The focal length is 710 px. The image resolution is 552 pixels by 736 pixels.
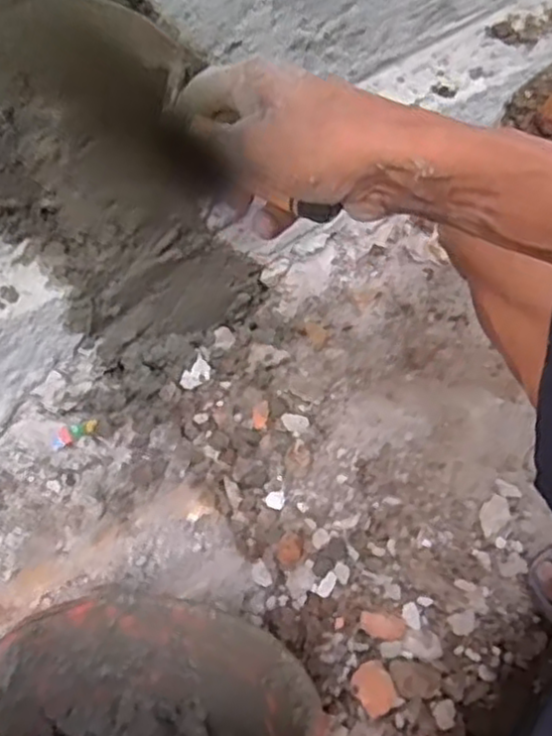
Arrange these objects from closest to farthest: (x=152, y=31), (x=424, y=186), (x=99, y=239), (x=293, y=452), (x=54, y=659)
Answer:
1. (x=424, y=186)
2. (x=152, y=31)
3. (x=54, y=659)
4. (x=99, y=239)
5. (x=293, y=452)

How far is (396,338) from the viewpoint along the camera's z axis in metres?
0.804

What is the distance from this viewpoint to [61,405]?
729 mm

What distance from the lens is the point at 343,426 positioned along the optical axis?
30.53 inches

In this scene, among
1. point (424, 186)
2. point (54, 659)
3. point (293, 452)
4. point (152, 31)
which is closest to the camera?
point (424, 186)

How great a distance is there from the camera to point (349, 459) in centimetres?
76.3

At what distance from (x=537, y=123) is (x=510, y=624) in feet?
1.772

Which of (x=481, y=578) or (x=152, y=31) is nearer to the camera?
(x=152, y=31)

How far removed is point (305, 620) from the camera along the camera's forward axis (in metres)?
0.680

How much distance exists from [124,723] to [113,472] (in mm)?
244

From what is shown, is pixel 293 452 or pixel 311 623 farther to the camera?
pixel 293 452

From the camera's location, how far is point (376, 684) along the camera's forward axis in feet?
2.144

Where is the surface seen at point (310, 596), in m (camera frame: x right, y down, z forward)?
(0.035, 0.233, 0.695)

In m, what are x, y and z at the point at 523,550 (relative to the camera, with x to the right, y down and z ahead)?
(0.265, 0.195, 0.723)

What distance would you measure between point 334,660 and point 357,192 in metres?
0.486

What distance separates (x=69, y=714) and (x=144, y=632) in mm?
90

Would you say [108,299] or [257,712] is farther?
[108,299]

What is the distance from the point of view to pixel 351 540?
721 millimetres

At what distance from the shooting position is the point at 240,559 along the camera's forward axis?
700mm

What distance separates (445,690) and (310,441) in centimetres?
29.2

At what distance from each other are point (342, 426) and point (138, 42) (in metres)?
0.452

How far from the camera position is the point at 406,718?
65.6 cm

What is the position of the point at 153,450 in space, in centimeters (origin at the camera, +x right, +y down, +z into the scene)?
(-12.7, 8.9, 74.1)
